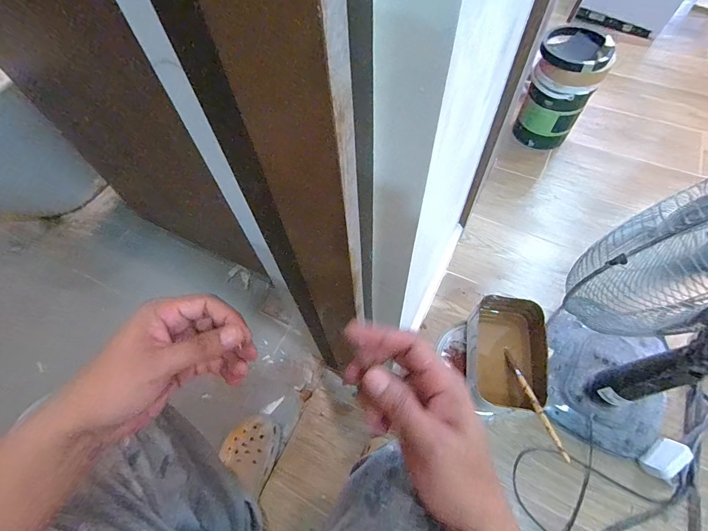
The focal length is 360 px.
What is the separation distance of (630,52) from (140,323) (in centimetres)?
200.1

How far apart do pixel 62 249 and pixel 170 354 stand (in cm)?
113.4

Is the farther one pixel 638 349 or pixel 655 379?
pixel 638 349

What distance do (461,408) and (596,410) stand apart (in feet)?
2.163

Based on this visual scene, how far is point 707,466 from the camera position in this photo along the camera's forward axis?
755mm

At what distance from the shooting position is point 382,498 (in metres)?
0.319

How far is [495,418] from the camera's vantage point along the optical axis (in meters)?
0.789

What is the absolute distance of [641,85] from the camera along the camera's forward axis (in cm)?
140.2

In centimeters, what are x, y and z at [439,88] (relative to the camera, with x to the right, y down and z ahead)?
(4.5, -9.2, 18.7)

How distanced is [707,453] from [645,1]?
5.664 feet

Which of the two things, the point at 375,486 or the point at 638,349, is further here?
the point at 638,349

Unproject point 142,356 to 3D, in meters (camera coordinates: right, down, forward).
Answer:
(-0.147, 0.063, 0.250)

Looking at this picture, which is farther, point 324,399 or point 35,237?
point 35,237

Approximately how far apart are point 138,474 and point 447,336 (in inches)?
19.19

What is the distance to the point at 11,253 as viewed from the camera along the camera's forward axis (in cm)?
108.4

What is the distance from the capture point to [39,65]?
0.838 metres

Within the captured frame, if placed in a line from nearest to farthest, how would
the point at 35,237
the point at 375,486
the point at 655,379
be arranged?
the point at 375,486 → the point at 655,379 → the point at 35,237

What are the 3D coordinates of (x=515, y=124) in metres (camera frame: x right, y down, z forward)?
(0.523, -0.458, 1.167)

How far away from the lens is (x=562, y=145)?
1.200m

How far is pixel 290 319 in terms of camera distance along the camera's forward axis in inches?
35.11

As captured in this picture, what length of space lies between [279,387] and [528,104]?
3.620 feet

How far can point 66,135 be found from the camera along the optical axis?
97.5 cm

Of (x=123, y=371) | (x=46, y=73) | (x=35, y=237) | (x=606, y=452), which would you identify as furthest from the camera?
(x=35, y=237)
